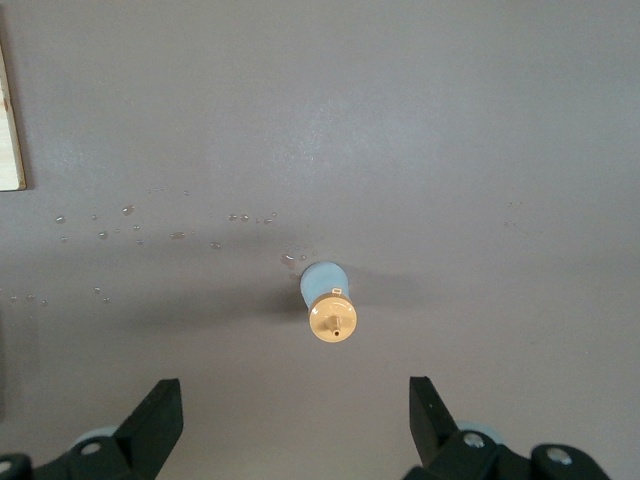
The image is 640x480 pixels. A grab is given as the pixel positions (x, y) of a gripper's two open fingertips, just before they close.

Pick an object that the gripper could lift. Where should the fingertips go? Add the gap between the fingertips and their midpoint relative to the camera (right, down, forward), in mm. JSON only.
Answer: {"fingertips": [[301, 320], [362, 304]], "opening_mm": 73, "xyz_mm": [11, 83, 453]}

